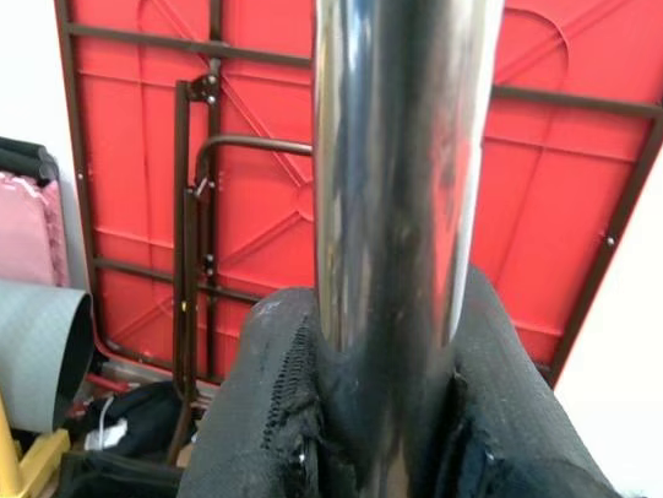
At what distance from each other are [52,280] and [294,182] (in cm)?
57.1

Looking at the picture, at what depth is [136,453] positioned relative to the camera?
102.6 cm

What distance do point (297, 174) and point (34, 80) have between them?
0.531 metres

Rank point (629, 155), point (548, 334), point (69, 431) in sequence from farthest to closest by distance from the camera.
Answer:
1. point (69, 431)
2. point (548, 334)
3. point (629, 155)

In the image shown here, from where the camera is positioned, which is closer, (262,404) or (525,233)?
(262,404)

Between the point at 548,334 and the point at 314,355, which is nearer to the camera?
the point at 314,355

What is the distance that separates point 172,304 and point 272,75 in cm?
48.3

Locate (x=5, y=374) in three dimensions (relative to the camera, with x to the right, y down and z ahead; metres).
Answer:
(-0.556, 0.214, 0.832)

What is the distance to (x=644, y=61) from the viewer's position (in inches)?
24.62

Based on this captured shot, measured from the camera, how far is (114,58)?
76.2cm

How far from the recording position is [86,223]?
90.1cm

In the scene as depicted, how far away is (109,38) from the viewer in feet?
2.451

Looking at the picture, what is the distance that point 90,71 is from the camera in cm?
78.0

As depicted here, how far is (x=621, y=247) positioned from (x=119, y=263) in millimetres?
867

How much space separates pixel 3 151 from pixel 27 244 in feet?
0.603

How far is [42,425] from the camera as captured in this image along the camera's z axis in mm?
885

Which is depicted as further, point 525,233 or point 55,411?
point 55,411

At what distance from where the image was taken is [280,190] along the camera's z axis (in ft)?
2.626

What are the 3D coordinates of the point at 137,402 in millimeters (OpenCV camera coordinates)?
(-420, 334, 1076)

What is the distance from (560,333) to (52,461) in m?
0.990

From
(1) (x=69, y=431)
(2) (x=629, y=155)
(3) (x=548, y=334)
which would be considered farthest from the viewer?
(1) (x=69, y=431)

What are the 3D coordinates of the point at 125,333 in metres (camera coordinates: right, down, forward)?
(-0.423, 0.172, 1.012)

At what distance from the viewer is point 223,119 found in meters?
0.766
